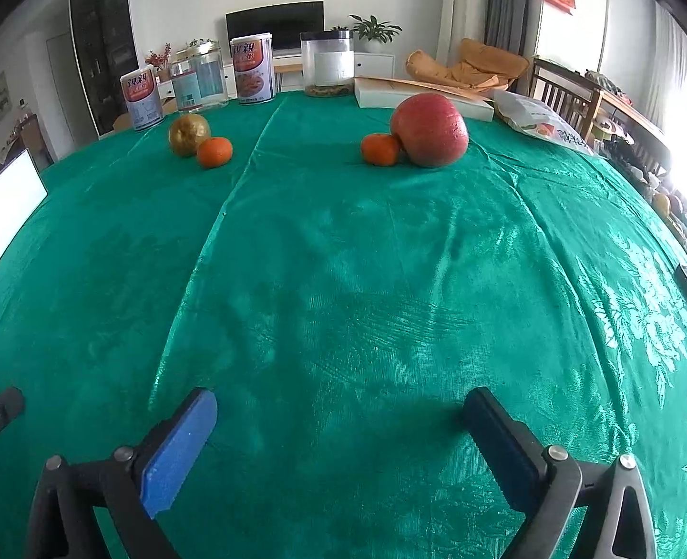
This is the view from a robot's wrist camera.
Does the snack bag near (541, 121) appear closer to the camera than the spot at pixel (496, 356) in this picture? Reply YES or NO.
NO
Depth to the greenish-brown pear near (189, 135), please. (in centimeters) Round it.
Somewhere near 24 centimeters.
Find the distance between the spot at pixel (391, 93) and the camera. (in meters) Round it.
It's roughly 0.34 meters from the lens.
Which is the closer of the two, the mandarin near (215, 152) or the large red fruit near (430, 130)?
Closer: the large red fruit
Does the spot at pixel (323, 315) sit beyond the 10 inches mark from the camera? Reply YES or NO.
NO
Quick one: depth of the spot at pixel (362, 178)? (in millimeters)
About 217 millimeters from the camera.
